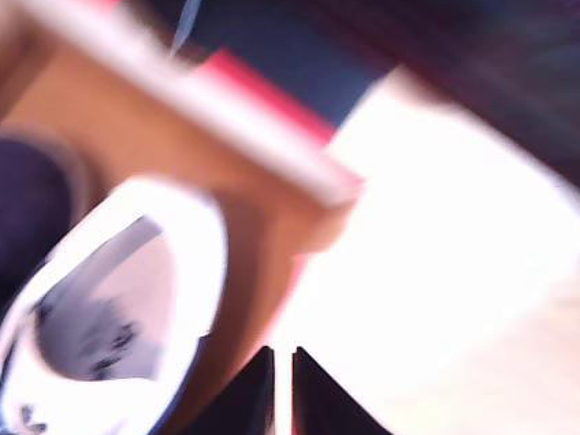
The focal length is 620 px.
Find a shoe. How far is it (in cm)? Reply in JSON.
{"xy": [97, 341], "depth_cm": 26.0}
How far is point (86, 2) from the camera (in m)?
0.26
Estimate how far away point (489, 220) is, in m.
0.38
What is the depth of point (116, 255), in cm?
28.1
